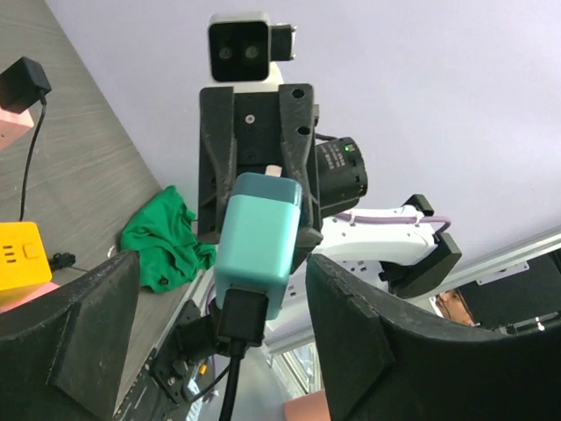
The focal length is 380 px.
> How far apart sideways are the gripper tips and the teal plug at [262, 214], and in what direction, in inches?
Right: 0.6 in.
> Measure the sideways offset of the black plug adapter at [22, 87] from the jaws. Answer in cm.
Left: 20.6 cm.
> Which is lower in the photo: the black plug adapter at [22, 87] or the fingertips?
The fingertips.
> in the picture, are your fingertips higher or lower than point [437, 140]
Lower.
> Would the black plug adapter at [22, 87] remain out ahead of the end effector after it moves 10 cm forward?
Yes.
